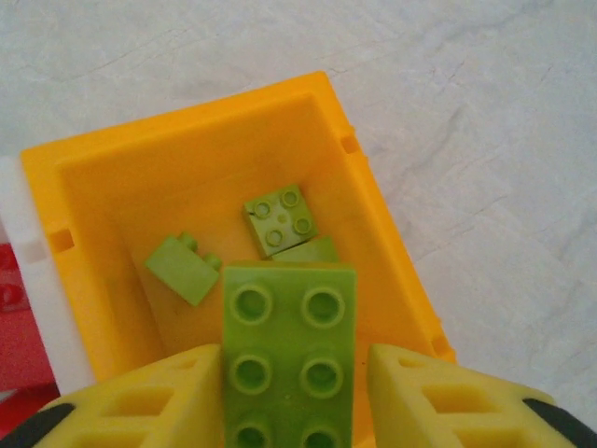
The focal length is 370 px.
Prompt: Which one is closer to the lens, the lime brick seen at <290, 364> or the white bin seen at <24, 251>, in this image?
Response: The lime brick

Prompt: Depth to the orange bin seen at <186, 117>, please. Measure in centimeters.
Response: 13.7 cm

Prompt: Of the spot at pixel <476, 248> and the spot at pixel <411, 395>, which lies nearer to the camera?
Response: The spot at pixel <411, 395>

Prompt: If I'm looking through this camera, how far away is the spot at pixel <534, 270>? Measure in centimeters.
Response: 25.3 cm

